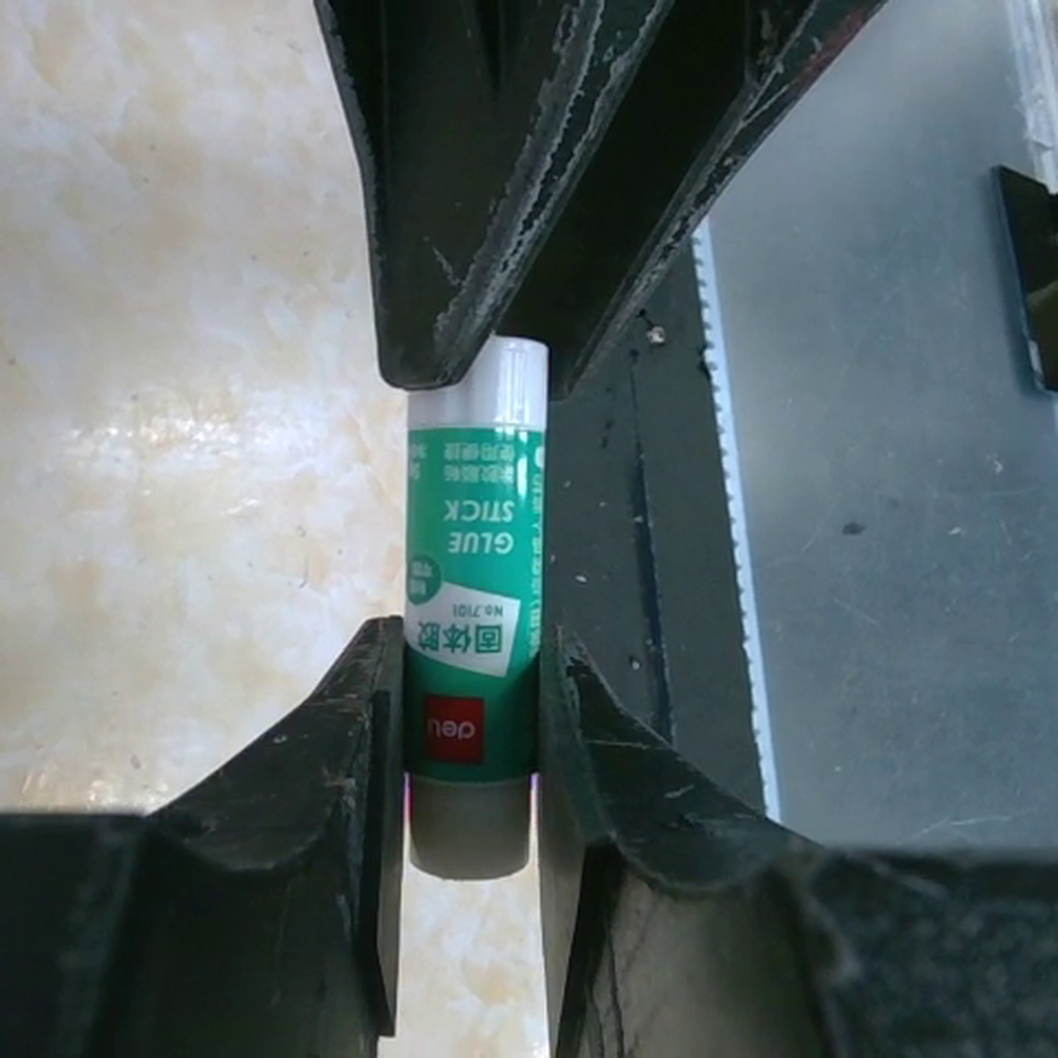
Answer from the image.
The real-world length of the green glue stick comes to approximately 70 millimeters.
The straight-line distance between the small white cylindrical cap at pixel (x=470, y=816) and the green glue stick at pixel (x=477, y=419) is 53 millimeters.
A gripper closing on the green glue stick needs an opening of about 18 millimeters.
